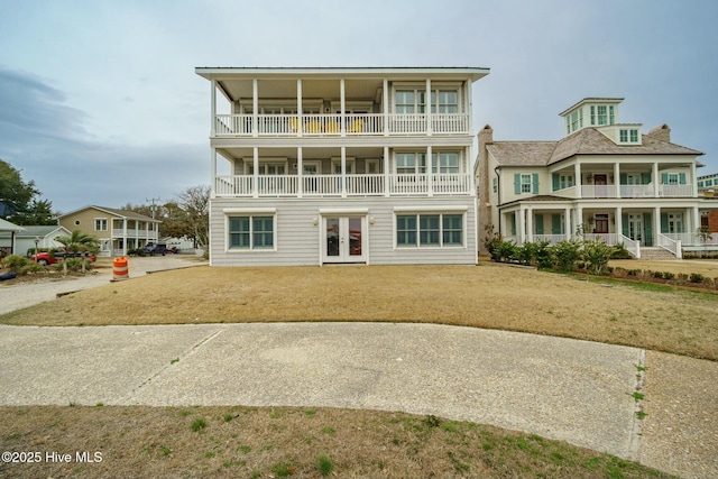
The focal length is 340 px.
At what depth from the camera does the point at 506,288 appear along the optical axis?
1056 cm

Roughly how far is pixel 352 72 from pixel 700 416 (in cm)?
1755

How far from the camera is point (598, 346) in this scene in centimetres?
593

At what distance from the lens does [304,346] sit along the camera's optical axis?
577 cm

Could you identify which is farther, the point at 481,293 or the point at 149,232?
the point at 149,232

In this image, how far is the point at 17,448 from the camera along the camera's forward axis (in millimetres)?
2943

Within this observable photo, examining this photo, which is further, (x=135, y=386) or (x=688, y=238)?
(x=688, y=238)

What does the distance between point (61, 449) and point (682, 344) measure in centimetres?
881

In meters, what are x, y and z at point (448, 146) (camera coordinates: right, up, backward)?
(4.71, 4.92, -17.75)

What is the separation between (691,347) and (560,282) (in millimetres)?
6357

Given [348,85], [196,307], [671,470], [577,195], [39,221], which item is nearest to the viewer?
[671,470]

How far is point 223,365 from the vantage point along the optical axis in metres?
4.97

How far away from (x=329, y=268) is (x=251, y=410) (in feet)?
39.0

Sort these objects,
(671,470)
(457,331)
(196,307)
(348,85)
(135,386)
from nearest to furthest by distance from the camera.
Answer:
(671,470), (135,386), (457,331), (196,307), (348,85)

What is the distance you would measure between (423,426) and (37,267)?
76.7 feet

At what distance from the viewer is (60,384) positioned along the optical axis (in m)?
4.38

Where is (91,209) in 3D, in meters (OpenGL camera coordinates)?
(-36.47, 4.13, -45.81)

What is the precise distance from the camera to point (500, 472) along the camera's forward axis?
8.63ft

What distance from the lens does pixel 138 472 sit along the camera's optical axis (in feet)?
8.54

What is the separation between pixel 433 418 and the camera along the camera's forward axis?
3371mm

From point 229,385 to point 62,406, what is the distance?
5.72ft

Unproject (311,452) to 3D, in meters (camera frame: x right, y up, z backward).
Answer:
(-0.40, -1.80, -2.84)
